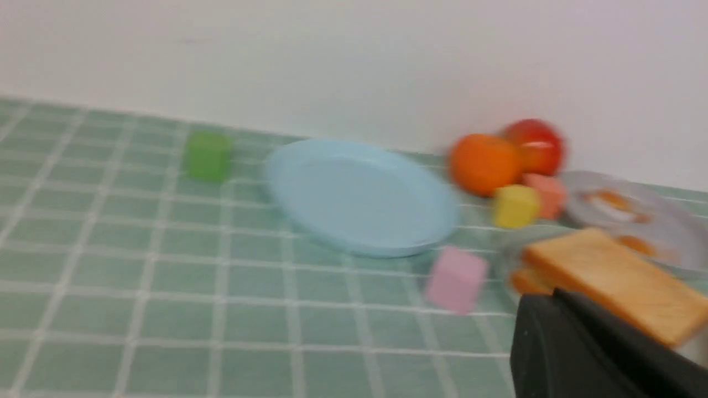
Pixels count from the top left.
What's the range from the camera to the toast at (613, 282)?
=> Somewhere near 37.0cm.
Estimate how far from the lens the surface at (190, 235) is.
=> Roughly 37.5cm.
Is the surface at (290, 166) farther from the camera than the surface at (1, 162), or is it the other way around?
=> the surface at (290, 166)
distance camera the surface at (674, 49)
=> Estimated at 58.9cm.
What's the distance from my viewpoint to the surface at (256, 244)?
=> It's roughly 38.5cm from the lens.
